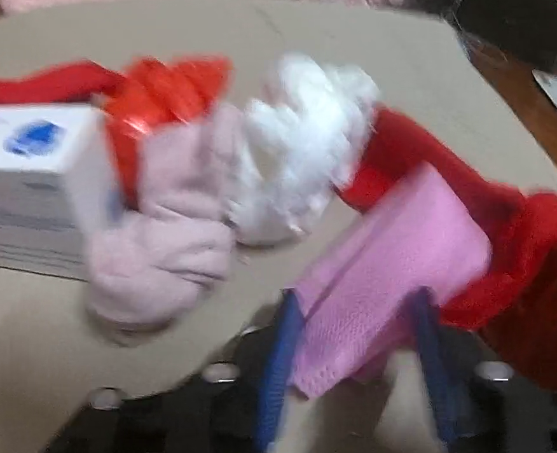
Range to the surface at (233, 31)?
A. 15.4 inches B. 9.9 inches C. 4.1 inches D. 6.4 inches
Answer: B
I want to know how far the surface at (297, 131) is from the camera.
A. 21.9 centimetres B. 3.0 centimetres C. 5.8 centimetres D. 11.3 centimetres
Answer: D
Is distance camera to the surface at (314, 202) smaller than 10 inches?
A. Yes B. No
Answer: A
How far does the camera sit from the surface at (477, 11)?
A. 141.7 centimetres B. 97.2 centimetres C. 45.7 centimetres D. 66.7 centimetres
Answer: A
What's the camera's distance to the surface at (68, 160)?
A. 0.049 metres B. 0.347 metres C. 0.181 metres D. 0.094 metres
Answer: D
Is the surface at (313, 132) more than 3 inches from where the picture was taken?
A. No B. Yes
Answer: B
